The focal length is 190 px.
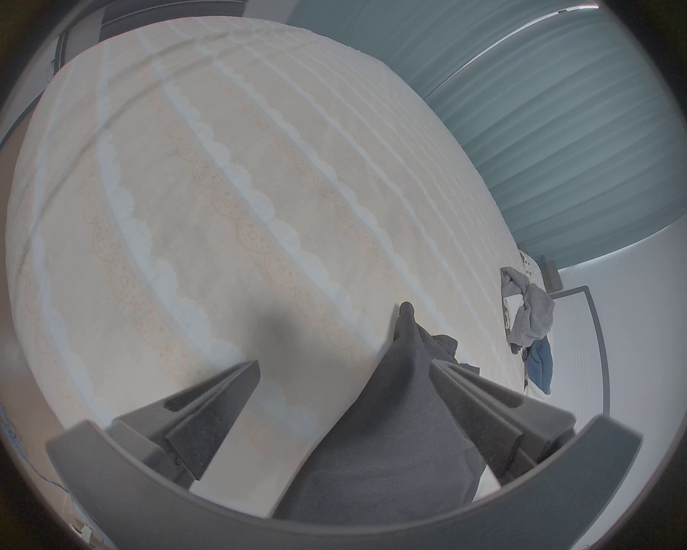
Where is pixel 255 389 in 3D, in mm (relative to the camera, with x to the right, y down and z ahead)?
(-47, 62, 86)

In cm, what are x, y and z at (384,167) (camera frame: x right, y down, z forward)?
(5.6, -14.1, 21.8)

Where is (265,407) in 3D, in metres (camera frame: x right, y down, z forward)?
(-0.043, 0.074, 0.086)

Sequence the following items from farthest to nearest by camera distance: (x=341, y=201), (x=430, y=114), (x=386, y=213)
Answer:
(x=430, y=114) → (x=386, y=213) → (x=341, y=201)

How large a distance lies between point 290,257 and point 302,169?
84 mm

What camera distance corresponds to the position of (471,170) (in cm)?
65.7

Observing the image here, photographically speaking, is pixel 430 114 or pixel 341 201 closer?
pixel 341 201

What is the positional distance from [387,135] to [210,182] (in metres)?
0.28

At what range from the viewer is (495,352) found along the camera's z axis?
279mm

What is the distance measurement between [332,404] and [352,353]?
3.8 centimetres

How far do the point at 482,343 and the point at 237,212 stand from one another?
0.37 meters

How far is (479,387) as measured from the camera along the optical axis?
5.8cm

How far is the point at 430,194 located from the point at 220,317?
1.042ft

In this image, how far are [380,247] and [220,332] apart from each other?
0.14m

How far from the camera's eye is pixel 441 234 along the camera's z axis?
25.1 cm

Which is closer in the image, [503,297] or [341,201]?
[341,201]

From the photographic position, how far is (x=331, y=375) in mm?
114

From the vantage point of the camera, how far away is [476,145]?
3.059 feet

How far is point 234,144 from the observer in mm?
116

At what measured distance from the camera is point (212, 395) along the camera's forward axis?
54 mm

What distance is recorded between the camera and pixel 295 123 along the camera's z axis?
0.16 meters

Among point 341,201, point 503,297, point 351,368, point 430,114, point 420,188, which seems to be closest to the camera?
point 351,368

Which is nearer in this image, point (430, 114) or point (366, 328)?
point (366, 328)
